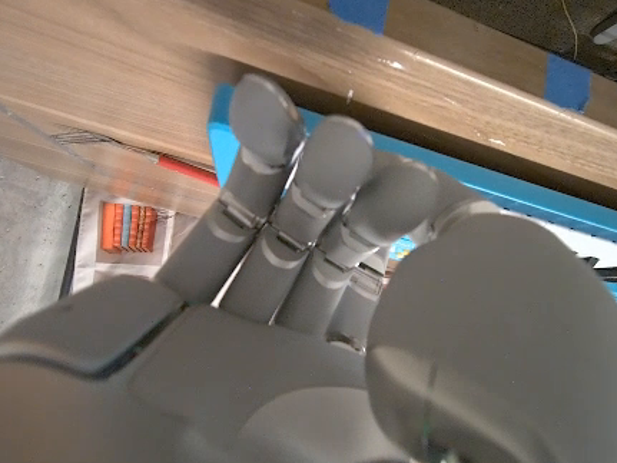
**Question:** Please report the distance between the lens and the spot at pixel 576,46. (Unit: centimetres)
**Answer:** It's about 93.5 cm away.

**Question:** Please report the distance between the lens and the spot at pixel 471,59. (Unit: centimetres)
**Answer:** It's about 13.1 cm away.

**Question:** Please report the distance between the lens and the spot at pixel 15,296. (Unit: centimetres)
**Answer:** It's about 73.0 cm away.

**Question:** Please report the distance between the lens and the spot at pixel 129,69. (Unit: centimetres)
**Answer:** It's about 20.2 cm away.

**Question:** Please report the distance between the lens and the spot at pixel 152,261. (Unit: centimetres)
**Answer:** It's about 82.5 cm away.

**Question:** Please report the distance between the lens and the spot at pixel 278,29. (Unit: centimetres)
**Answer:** It's about 13.9 cm away.

